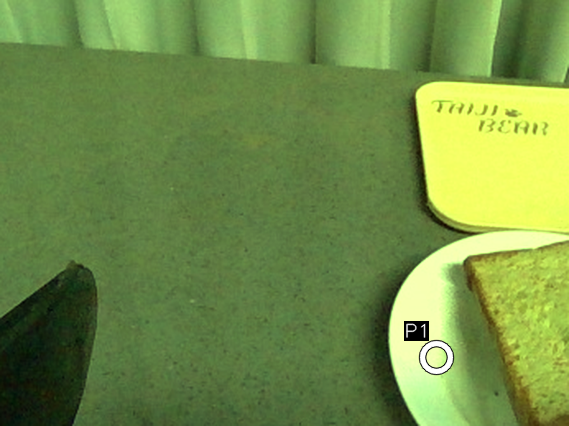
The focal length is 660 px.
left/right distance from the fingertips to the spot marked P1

Right: 0.069 m.

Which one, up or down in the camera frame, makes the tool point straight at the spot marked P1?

Down.

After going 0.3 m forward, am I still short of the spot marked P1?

No.

